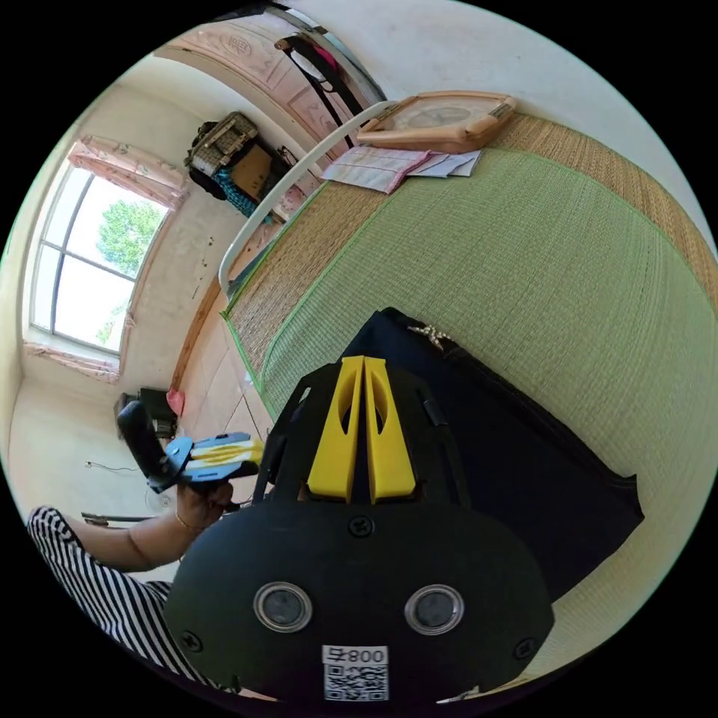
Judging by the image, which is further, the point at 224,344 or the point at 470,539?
the point at 224,344

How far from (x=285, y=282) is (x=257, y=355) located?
20.8 centimetres

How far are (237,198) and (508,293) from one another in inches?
104.64

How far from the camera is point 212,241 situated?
2159 mm

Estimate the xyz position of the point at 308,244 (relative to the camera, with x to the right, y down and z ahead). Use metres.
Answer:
(-0.146, -0.330, 0.507)

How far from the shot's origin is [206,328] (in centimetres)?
264.6

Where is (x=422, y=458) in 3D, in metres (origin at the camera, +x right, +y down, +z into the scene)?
(0.021, 0.032, 0.068)

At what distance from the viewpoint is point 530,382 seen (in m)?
0.221

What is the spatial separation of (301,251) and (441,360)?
49.3cm

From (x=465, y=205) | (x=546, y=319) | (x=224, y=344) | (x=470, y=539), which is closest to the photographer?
(x=470, y=539)

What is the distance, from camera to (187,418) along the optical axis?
2.505 meters

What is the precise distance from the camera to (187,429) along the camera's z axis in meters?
2.458

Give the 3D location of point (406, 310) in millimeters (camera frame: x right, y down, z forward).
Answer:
(72, -91, 330)

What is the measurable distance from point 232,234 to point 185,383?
8.139 ft

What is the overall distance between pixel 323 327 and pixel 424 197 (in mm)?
360

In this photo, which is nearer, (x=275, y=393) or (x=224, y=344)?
(x=275, y=393)

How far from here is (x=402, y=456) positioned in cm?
6.9

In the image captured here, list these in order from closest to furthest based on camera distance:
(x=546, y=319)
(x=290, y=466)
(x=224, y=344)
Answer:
(x=290, y=466), (x=546, y=319), (x=224, y=344)

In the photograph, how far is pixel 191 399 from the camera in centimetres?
248.8

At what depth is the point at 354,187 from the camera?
47.5 cm

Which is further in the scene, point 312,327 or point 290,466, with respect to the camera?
point 312,327

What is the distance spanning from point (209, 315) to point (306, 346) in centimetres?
328.6

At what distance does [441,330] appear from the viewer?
295mm
